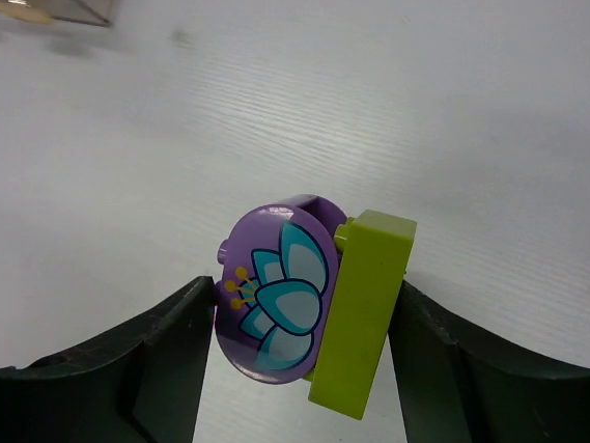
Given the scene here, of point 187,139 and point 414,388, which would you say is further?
point 187,139

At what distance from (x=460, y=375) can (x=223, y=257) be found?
0.086 meters

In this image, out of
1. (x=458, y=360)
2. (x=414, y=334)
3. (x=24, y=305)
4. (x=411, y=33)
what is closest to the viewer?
(x=458, y=360)

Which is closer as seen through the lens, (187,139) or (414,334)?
(414,334)

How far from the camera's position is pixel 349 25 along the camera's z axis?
9.22 inches

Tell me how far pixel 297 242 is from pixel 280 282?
0.015 m

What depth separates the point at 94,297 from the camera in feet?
0.873

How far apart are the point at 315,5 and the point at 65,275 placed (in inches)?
9.24

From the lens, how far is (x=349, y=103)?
0.760ft

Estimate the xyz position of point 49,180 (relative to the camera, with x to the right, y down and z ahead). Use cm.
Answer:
(-16.9, -2.9, 28.1)

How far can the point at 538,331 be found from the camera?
0.200 metres

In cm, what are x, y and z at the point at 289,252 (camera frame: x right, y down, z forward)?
(-0.2, 1.0, 12.9)

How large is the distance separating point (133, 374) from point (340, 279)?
0.214 feet

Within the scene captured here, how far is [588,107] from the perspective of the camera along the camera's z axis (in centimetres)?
20.1

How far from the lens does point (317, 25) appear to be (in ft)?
0.785

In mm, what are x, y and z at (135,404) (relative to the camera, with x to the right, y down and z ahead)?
(-32, 36, 80)

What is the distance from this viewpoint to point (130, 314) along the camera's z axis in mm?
259

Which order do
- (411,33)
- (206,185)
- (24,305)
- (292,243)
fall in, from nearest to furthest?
(292,243), (411,33), (206,185), (24,305)

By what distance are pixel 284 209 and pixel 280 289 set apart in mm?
26

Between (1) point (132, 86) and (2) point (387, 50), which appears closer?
(2) point (387, 50)

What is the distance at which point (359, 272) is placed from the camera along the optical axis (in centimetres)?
12.3

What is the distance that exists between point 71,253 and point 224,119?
13.8 centimetres

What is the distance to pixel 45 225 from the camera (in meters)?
0.280
